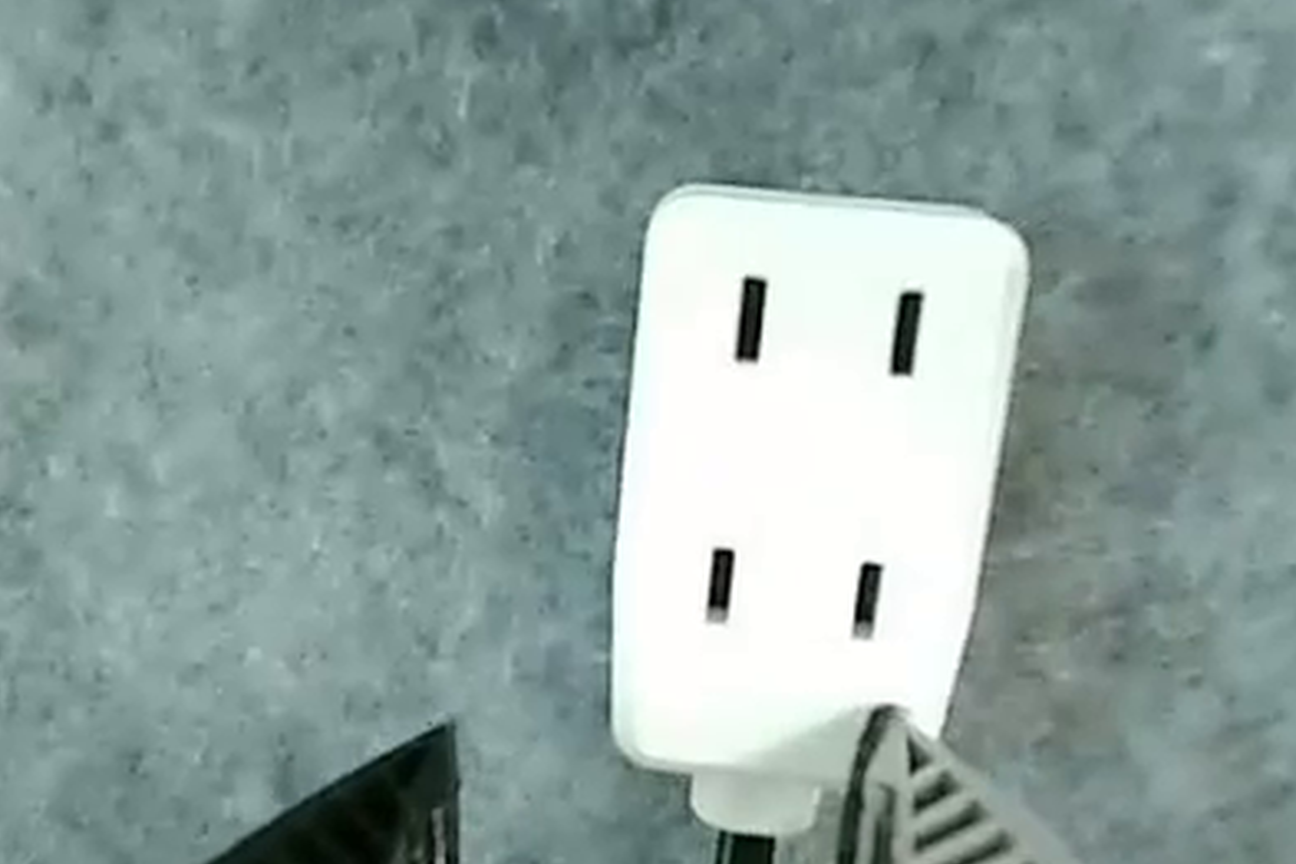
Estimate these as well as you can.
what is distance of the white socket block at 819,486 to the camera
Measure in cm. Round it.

about 12 centimeters

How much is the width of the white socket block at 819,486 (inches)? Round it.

about 1 inch

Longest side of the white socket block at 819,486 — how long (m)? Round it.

about 0.05 meters

